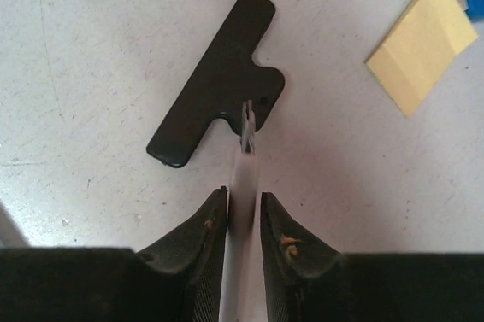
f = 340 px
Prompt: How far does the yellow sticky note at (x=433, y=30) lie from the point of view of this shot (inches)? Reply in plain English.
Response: The distance from the camera to the yellow sticky note at (x=433, y=30) is 8.7 inches.

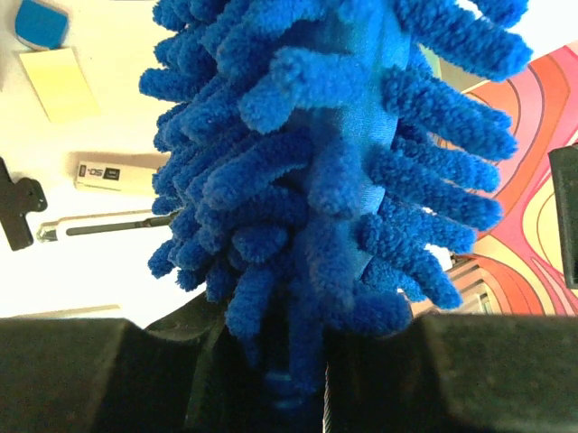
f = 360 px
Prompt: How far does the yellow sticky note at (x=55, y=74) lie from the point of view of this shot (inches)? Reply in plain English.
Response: The distance from the camera to the yellow sticky note at (x=55, y=74) is 15.6 inches.

